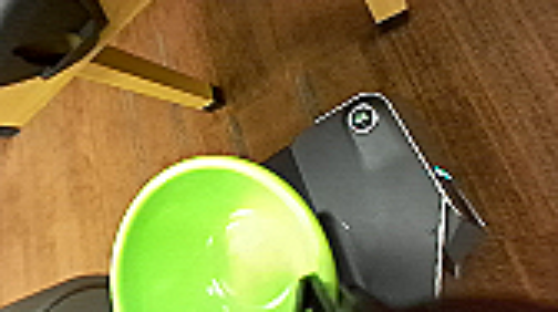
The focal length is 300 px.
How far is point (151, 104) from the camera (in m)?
1.426
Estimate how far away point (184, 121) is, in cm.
129.1
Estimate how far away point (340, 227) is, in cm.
56.9
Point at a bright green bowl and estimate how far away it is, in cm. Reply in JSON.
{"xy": [220, 243], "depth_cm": 18.1}
